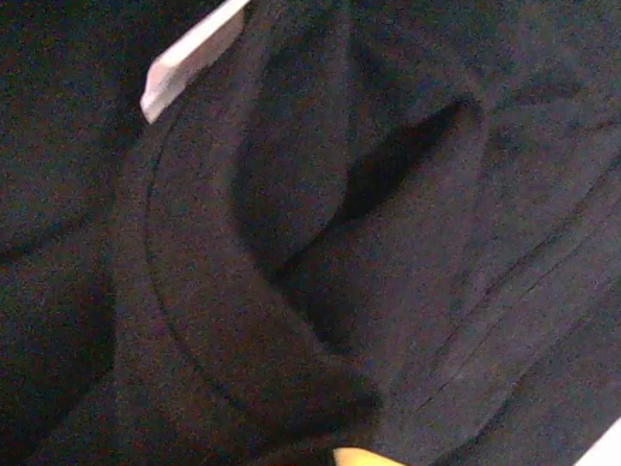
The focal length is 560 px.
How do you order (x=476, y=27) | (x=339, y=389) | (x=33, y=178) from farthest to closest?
(x=476, y=27)
(x=33, y=178)
(x=339, y=389)

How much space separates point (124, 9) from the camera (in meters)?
0.118

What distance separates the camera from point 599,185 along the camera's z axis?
0.487 feet

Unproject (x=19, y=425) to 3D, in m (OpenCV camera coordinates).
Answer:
(-0.059, 0.039, 0.109)

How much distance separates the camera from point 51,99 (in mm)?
112

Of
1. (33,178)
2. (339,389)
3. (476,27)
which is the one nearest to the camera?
(339,389)

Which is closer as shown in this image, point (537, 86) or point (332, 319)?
point (332, 319)

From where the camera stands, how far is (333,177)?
4.49 inches

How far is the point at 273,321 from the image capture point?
0.282 feet

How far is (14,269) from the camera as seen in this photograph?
0.107 meters

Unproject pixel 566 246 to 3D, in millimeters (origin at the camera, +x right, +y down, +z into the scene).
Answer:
(67, 4, 145)

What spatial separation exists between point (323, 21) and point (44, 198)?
2.57 inches

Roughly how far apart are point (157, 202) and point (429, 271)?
60 mm

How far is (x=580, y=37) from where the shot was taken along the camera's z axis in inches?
5.82

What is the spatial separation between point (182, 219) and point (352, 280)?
0.038 metres

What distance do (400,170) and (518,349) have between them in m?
0.060

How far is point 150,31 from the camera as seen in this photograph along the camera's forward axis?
0.394 ft

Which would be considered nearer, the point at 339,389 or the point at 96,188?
the point at 339,389

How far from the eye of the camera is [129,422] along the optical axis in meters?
0.100

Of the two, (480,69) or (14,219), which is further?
(480,69)

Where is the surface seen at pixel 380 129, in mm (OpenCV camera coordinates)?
(15, -23, 125)

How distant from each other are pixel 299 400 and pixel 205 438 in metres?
0.019

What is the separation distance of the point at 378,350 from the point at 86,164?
70 millimetres
